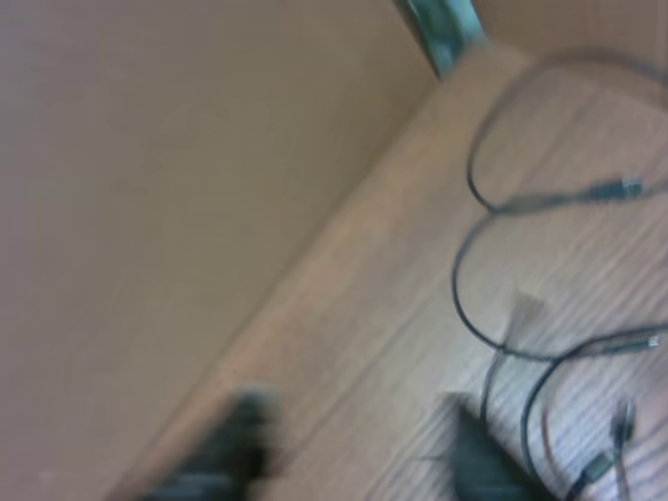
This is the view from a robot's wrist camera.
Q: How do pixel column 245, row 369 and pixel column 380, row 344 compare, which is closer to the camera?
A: Pixel column 380, row 344
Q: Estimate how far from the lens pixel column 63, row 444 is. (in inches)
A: About 21.2 inches
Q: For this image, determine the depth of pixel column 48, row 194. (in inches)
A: About 14.8 inches
